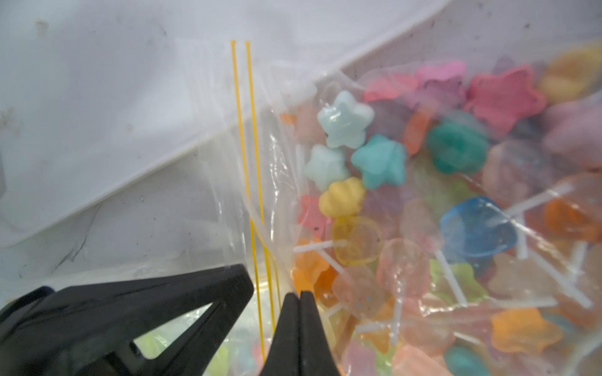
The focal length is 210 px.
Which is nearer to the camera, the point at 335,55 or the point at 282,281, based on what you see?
the point at 335,55

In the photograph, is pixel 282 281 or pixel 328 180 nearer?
pixel 328 180

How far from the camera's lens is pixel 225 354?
0.143m

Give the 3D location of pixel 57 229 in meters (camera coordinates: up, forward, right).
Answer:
(-0.034, 0.172, -0.196)

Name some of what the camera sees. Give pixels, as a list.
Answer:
- film (260,146)

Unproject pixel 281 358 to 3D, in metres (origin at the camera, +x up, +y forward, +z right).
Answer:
(-0.047, 0.061, -0.005)

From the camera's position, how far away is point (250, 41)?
0.115 m

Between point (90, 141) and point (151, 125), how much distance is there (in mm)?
56

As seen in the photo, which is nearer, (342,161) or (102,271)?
(342,161)

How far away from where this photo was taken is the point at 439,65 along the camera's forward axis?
0.311 feet

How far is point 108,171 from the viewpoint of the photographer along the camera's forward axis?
0.491 ft

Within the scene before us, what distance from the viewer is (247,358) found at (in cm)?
13.7

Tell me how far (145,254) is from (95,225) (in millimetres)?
48

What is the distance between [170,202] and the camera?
0.469 ft

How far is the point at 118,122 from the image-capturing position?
0.142m

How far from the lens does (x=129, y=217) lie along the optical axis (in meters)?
0.153

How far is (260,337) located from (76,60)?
0.214m

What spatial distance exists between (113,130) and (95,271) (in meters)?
0.107
